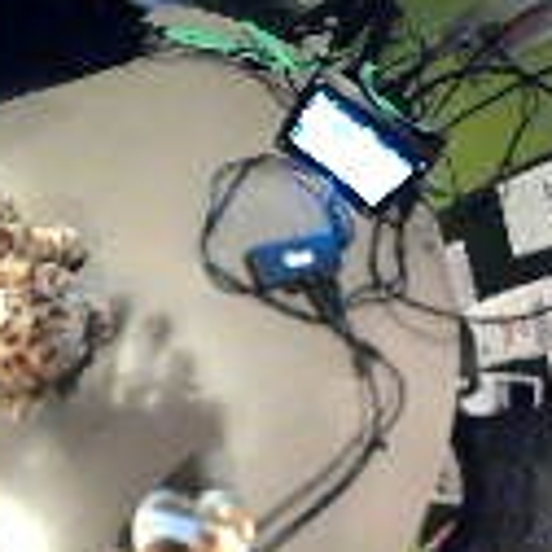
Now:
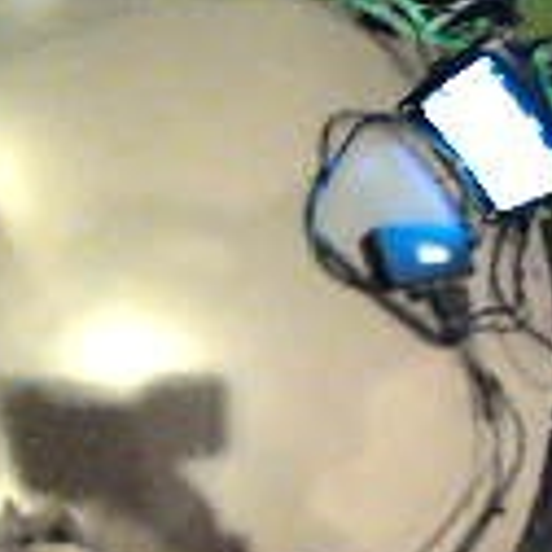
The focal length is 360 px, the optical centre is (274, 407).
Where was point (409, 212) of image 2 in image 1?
[284, 227]
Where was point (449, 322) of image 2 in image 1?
[323, 306]
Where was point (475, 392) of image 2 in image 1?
[351, 355]
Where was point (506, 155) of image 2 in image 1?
[359, 162]
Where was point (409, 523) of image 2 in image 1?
[309, 463]
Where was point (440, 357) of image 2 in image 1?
[319, 334]
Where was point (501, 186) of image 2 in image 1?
[366, 186]
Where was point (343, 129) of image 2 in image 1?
[228, 173]
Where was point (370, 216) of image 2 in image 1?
[251, 237]
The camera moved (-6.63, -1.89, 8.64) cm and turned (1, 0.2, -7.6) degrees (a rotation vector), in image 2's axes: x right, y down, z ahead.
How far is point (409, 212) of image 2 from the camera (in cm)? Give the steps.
Same point in image 1: (284, 227)
Lens distortion: too large to triangulate
Depth: about 22.0 cm
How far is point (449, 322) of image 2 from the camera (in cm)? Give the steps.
Same point in image 1: (323, 306)
Lens distortion: too large to triangulate
Depth: about 21.6 cm
